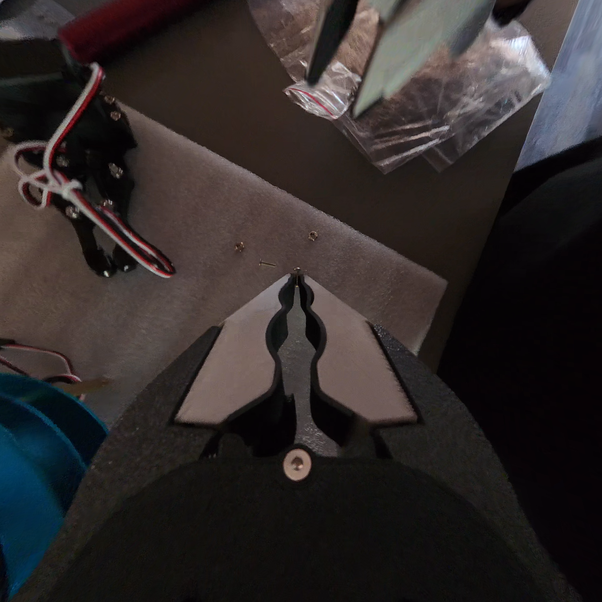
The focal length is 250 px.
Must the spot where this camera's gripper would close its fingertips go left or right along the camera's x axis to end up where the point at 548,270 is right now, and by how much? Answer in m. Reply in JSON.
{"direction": "right", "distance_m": 0.133}

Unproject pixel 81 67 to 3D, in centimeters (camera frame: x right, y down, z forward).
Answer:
(-10.4, -11.1, 12.0)

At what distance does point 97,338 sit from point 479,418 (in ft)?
0.723

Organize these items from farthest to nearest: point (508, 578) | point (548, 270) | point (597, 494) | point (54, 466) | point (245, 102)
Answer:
point (245, 102) > point (548, 270) > point (597, 494) > point (54, 466) > point (508, 578)

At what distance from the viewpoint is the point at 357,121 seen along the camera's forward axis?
7.03 inches

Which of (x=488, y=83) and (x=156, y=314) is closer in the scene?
(x=156, y=314)

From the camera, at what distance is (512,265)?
0.510 feet

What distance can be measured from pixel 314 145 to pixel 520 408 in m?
0.197

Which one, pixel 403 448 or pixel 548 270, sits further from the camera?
pixel 548 270

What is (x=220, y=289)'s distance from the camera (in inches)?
6.01

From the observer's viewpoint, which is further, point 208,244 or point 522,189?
point 522,189

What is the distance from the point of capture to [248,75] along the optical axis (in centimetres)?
17.7

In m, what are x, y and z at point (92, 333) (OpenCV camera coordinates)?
(-0.118, 0.018, 0.143)

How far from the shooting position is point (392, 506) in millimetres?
46

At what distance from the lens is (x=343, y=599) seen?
0.036 m

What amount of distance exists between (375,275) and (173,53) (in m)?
0.205

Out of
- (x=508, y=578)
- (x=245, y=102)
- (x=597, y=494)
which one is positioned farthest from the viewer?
(x=245, y=102)

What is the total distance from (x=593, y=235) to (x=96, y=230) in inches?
10.54

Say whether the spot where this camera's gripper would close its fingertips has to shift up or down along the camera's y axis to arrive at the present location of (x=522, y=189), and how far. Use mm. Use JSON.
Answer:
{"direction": "up", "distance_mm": 67}

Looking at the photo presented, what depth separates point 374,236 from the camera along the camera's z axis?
0.552 feet

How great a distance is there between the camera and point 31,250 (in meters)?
0.146

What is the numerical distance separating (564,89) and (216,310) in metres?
2.478

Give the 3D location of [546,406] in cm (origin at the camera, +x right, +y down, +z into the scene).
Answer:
(11.5, 4.9, 11.8)

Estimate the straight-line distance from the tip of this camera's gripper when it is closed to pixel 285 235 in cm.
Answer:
3.0

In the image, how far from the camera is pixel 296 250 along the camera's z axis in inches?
6.31

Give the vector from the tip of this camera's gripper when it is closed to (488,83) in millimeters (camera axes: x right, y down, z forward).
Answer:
(141, -148, 37)

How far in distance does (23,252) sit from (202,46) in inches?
7.02
